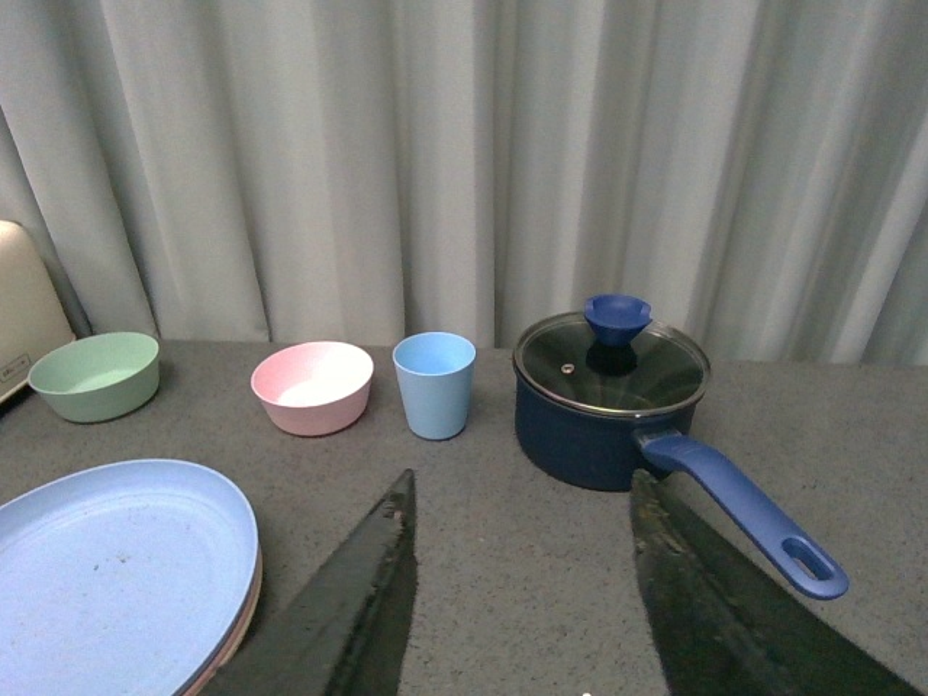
The blue plate near (131, 557) sits 42.7 cm from the gripper's fingertips.
